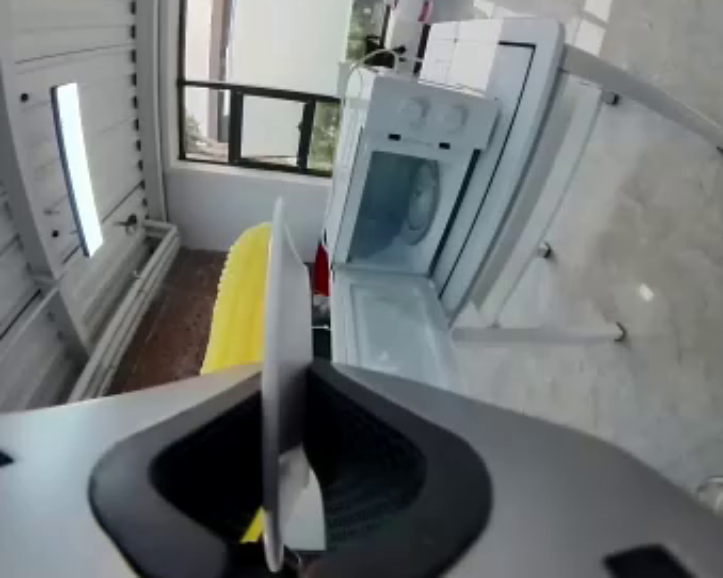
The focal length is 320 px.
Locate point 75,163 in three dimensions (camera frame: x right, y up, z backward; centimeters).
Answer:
(-174.2, 68.7, -139.6)

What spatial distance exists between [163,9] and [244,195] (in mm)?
2215

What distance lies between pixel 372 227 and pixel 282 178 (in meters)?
2.911

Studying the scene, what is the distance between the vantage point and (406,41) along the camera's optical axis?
236.8 cm

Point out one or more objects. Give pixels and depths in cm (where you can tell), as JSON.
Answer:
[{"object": "microwave", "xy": [406, 197], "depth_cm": 88.3}, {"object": "plate", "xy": [284, 327]}, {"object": "corn", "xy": [237, 297]}]

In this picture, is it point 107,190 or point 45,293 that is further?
point 107,190

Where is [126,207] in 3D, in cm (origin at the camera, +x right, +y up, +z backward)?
(-250.6, 77.0, -281.8)

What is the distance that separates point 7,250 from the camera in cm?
131.0

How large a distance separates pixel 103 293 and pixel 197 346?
1.122 meters

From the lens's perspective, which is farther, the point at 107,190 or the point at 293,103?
the point at 293,103

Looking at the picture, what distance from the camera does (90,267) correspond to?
2.368 metres

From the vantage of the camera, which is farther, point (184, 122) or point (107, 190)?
point (184, 122)

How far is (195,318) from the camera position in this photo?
3.200 metres

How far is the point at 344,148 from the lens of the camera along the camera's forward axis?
0.679 m

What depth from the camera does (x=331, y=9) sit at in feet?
7.981

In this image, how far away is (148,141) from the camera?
9.014ft

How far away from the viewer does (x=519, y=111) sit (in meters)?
0.491

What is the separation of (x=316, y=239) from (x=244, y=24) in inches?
105.11
